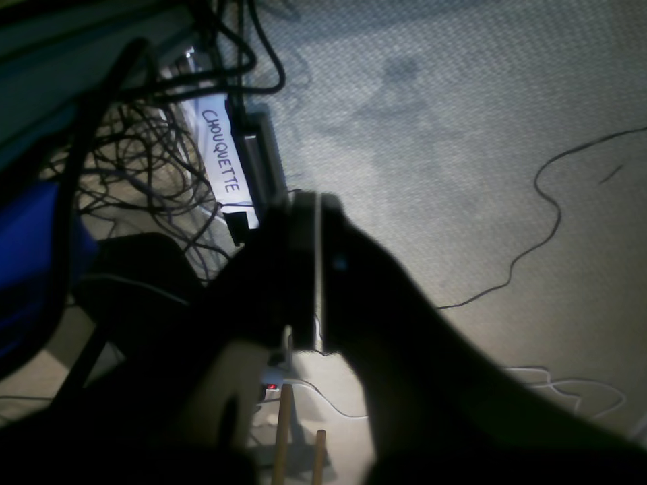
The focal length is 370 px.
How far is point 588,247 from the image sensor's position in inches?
28.90

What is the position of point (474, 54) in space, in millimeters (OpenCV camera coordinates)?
(211, -262, 523)

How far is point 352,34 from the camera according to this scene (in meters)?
0.501

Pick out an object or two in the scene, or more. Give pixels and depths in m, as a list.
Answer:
- beige carpet (485, 135): 0.591 m

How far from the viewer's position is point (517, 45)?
1.703 feet

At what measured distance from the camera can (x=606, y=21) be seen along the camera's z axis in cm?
50.6

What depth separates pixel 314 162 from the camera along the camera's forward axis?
0.602 metres

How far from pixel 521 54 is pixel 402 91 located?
169 millimetres

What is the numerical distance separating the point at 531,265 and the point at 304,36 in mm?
602

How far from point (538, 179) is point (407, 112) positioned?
10.49 inches

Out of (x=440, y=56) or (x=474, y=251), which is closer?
(x=440, y=56)

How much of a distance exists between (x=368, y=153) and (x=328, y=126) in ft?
0.258

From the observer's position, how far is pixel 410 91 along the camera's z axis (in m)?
0.548

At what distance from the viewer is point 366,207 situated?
0.657m

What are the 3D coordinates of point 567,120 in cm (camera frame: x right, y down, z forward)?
(37.8, -19.0, 58.5)

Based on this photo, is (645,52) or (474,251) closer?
(645,52)

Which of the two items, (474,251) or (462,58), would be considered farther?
(474,251)

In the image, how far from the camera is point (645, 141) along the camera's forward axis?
611 mm
